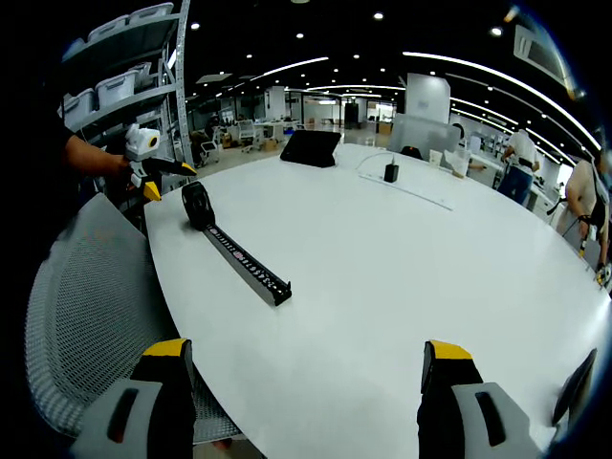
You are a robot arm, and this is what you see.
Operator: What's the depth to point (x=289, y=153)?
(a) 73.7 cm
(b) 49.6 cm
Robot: (a)
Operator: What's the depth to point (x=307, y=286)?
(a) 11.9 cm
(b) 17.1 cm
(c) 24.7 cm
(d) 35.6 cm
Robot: (c)
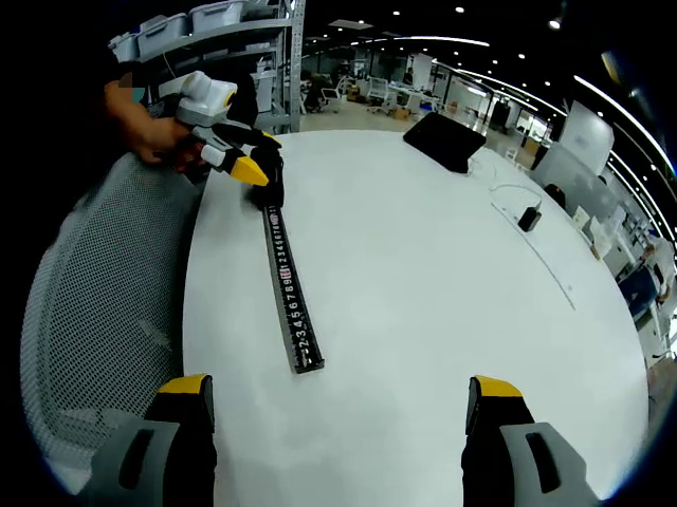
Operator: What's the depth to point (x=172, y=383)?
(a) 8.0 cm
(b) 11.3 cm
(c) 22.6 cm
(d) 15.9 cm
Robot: (a)
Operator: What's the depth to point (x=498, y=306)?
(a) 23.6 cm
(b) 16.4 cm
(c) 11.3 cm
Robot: (a)
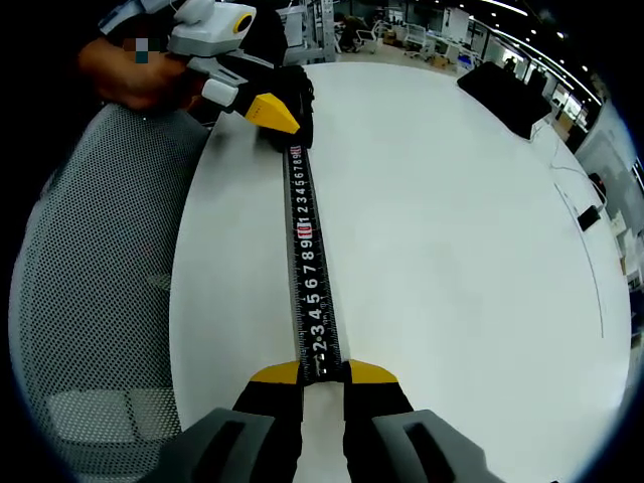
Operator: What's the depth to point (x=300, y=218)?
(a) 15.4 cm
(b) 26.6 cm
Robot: (a)
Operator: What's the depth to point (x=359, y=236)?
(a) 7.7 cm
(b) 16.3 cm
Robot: (b)
